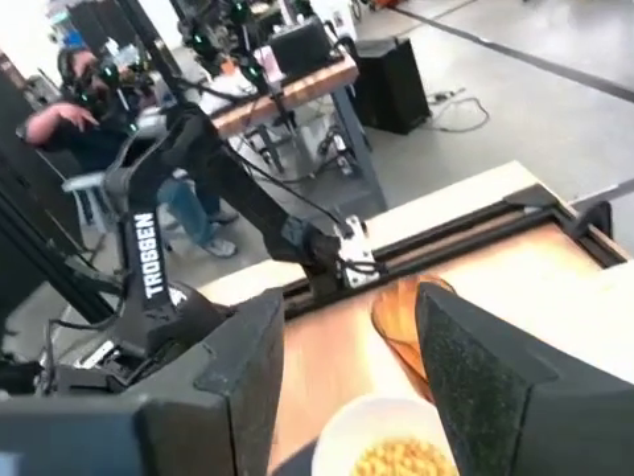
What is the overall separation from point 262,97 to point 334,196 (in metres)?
0.672

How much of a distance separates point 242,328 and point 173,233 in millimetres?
2986

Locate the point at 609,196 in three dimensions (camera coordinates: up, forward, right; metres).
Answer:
(0.166, 1.743, 1.170)

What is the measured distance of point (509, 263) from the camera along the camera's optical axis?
64.7cm

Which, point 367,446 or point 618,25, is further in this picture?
point 618,25

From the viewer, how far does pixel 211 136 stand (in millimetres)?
486

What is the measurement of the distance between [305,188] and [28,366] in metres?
1.925

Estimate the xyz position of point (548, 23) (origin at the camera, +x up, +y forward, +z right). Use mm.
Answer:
(1708, 3444, 1842)

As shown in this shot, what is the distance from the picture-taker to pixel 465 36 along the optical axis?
3.972 meters

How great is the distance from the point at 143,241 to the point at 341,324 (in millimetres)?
354

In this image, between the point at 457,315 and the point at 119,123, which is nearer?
the point at 457,315

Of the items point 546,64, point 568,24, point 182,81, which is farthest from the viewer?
point 568,24

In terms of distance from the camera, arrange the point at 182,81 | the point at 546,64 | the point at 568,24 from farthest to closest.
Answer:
the point at 568,24 → the point at 546,64 → the point at 182,81

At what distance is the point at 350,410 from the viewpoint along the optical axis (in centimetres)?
47.5

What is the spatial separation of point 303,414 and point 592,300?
379 millimetres

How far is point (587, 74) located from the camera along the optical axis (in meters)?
2.586

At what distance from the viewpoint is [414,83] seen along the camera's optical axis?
9.662ft

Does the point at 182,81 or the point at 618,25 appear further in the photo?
the point at 618,25

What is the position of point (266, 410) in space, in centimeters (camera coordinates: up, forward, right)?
(-3.3, 8.2, -1.0)

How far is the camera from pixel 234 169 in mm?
531

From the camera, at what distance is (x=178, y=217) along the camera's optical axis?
2429 millimetres

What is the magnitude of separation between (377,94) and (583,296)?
273.7cm

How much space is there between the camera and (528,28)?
11.511 feet
